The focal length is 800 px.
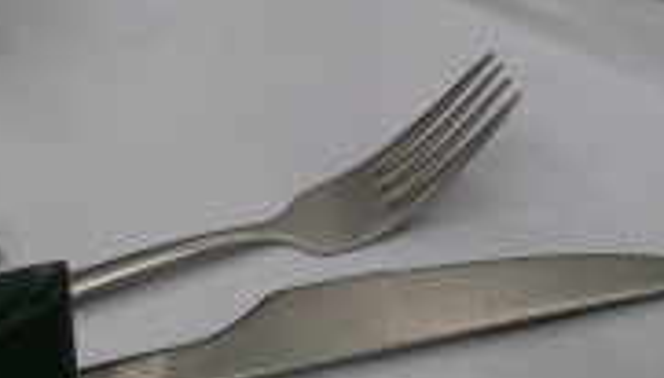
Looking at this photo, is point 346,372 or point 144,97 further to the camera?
point 144,97

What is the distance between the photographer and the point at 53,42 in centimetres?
27.8

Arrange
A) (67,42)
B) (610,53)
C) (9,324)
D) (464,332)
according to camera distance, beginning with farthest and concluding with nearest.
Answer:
1. (67,42)
2. (610,53)
3. (464,332)
4. (9,324)

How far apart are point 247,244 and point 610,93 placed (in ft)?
0.323

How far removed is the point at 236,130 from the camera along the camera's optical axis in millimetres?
224

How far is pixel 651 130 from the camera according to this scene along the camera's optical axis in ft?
0.620

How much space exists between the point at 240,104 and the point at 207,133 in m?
0.013

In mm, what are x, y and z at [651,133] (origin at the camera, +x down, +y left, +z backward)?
(-13, -76, -188)

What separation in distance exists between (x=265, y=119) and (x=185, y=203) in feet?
0.112

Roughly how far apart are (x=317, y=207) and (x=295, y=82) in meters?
0.052

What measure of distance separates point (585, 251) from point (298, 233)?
0.065m

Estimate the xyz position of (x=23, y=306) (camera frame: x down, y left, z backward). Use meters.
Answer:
(0.011, 0.029, -0.077)

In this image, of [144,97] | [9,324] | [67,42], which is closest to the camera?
[9,324]

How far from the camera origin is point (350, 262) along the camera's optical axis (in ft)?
0.597

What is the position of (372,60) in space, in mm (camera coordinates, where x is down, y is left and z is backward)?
(-37, -12, -231)

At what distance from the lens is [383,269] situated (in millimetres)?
178

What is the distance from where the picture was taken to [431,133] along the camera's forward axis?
198 mm

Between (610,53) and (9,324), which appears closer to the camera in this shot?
(9,324)

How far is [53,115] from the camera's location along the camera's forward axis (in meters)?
0.249

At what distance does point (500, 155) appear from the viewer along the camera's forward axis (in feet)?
0.638

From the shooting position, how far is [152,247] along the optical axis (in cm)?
19.5

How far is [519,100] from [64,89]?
143 millimetres

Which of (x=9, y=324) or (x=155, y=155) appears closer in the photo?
(x=9, y=324)
